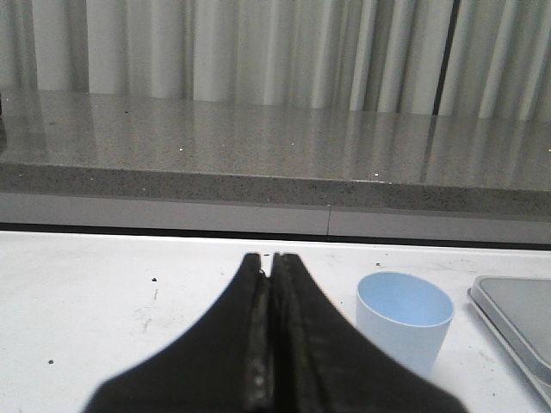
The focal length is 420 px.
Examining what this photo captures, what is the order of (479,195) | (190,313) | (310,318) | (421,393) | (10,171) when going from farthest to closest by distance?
(479,195) → (10,171) → (190,313) → (310,318) → (421,393)

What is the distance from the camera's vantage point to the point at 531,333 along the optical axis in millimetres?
379

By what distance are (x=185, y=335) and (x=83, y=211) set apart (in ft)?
1.842

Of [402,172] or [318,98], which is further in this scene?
[318,98]

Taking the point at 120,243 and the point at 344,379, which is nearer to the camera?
the point at 344,379

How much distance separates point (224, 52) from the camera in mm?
1068

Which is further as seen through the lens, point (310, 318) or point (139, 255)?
point (139, 255)

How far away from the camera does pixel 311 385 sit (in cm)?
6.6

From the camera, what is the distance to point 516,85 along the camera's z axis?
1183 millimetres

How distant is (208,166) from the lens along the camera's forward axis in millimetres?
594

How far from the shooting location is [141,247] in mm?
552

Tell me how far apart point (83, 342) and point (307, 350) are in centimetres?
37.2

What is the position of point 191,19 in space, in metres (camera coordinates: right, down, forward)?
(-0.210, -0.418, 1.056)

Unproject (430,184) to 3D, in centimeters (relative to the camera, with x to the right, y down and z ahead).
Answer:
(21.2, -0.4, 58.3)

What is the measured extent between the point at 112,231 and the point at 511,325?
1.611ft

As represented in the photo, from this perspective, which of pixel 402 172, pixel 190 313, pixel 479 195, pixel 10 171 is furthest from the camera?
pixel 402 172

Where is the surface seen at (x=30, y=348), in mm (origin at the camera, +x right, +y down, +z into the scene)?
(-213, 139, 369)

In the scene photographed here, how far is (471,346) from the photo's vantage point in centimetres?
41.4

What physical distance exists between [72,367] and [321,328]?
1.134 feet

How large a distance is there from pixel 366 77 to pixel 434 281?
27.24 inches

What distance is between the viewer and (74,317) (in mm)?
413

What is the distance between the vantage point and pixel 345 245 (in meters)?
0.598

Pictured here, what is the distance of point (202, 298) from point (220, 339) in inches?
15.67
